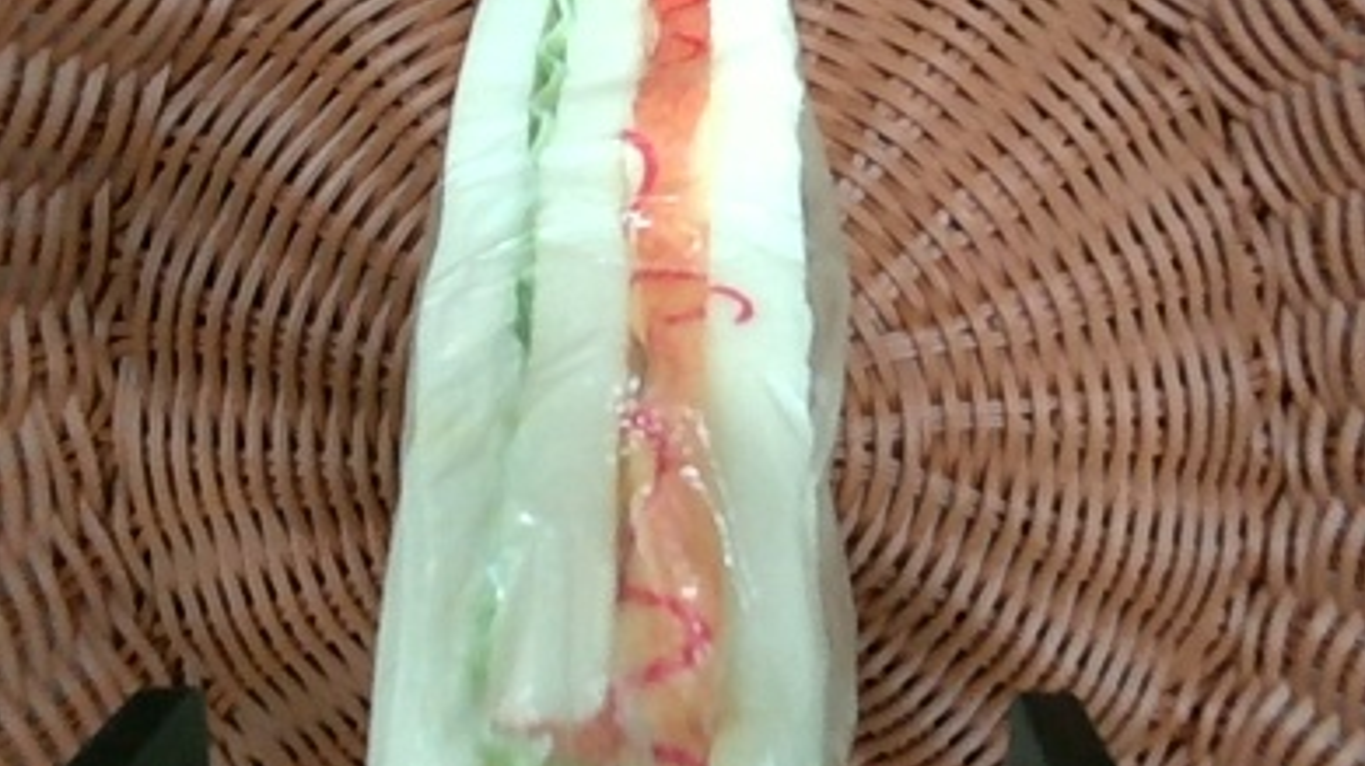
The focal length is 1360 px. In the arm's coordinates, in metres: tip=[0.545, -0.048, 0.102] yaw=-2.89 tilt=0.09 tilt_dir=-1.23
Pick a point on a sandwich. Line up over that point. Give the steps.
Sandwich: at (624, 431)
Where the gripper would land: (619, 711)
Offset right in the picture ≈ 0.001 m
Offset up in the picture ≈ 0.034 m
Picture right, in the arm's axes = (cos(yaw), sin(yaw)) = (cos(-2.89), sin(-2.89)) = (-0.969, -0.249)
Picture up, in the arm's axes = (-sin(yaw), cos(yaw)) = (0.249, -0.969)
Move = offset right * picture right + offset up * picture up = 0.001 * (-0.969, -0.249) + 0.034 * (0.249, -0.969) = (0.007, -0.033) m
Target = tip + move = (0.545, -0.048) + (0.007, -0.033) = (0.552, -0.081) m
Distance to move = sqrt(0.007^2 + (-0.033)^2) = 0.034 m
Lined up before moving (within 0.02 m)? 0.034 >= 0.02, so no
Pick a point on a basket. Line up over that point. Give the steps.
Basket: at (1272, 292)
Where the gripper would land: (619, 711)
Offset right in the picture ≈ 0.112 m
Offset up in the picture ≈ 0.042 m
Picture right, in the arm's axes = (cos(yaw), sin(yaw)) = (cos(-2.89), sin(-2.89)) = (-0.969, -0.249)
Picture up, in the arm's axes = (-sin(yaw), cos(yaw)) = (0.249, -0.969)
Move = offset right * picture right + offset up * picture up = 0.112 * (-0.969, -0.249) + 0.042 * (0.249, -0.969) = (-0.098, -0.069) m
Target = tip + move = (0.545, -0.048) + (-0.098, -0.069) = (0.447, -0.117) m
Distance to move = sqrt((-0.098)^2 + (-0.069)^2) = 0.120 m
Lined up before moving (within 0.02 m)? 0.120 >= 0.02, so no
